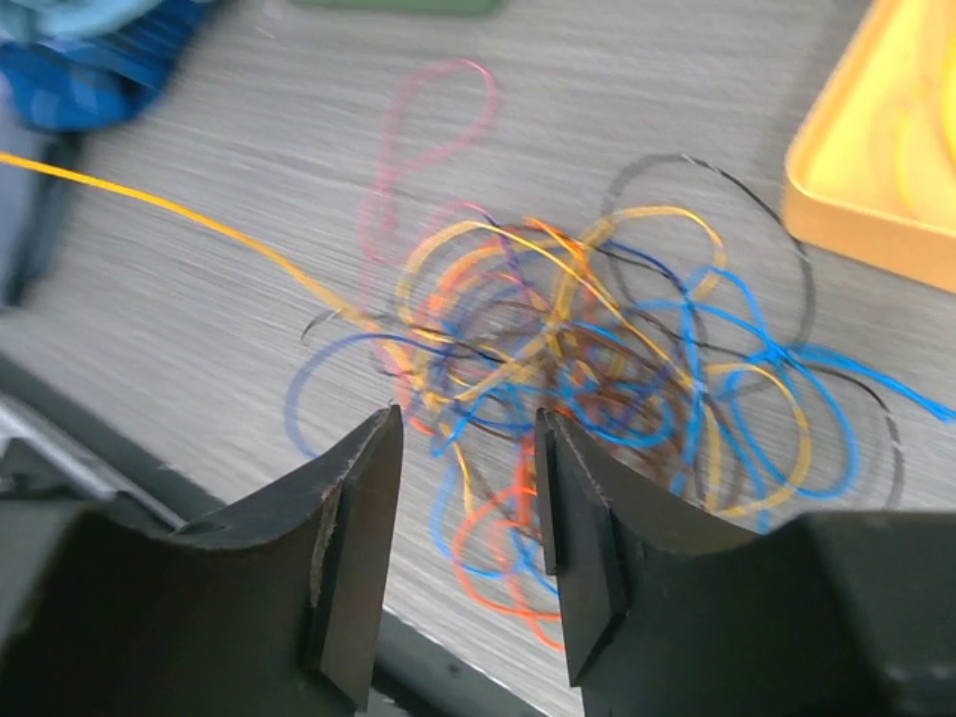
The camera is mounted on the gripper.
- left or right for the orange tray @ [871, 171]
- right
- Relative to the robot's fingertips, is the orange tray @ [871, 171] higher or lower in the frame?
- higher
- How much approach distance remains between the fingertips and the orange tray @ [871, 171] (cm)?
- ~15 cm
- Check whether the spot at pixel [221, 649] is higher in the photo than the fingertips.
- no
